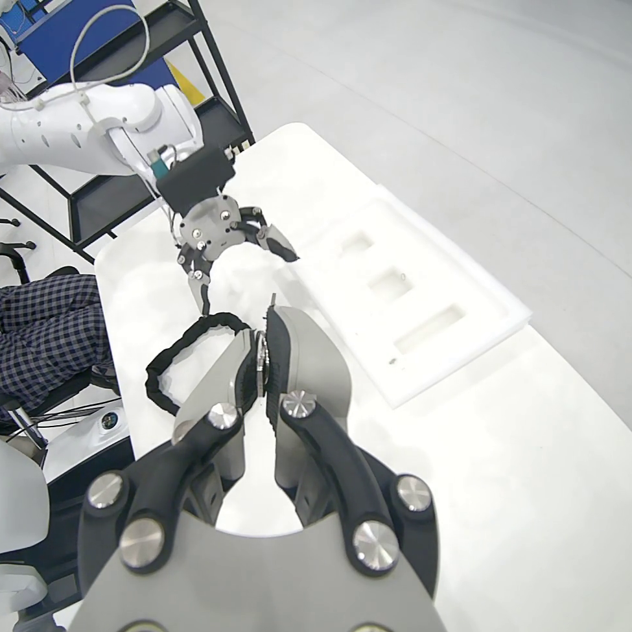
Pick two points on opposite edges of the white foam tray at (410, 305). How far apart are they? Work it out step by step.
True span: about 20.6 cm
Edges: (340, 335), (459, 248)
Apparent span = sqrt((459 - 340)^2 + (335 - 248)^2) = 147 px
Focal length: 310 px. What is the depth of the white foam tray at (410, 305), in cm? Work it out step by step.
Distance from the camera = focal length * true span / apparent span = 310 * 20.6 / 147 = 43.4 cm
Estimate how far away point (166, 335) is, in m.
0.582
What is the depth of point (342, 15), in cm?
206.6
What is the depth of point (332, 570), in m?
0.055
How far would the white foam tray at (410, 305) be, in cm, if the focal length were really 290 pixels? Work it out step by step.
Distance from the camera = focal length * true span / apparent span = 290 * 20.6 / 147 = 40.6 cm
